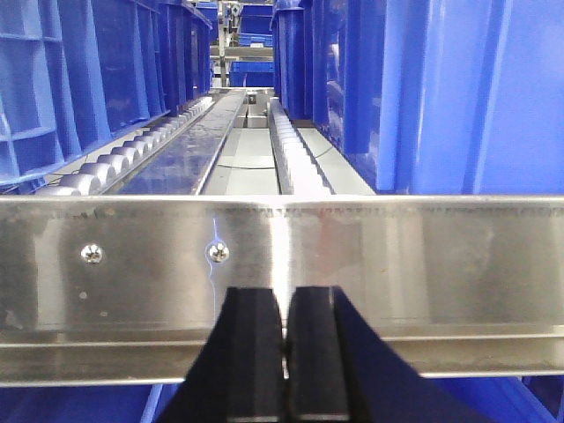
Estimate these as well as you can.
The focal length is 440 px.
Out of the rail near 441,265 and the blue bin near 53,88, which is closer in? rail
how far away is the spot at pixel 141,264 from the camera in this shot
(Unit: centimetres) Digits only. 20.6
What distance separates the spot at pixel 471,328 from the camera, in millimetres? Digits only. 220
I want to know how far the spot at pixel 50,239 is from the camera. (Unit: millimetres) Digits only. 201
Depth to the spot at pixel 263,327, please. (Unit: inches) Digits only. 3.6
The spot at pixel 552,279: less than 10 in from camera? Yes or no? Yes
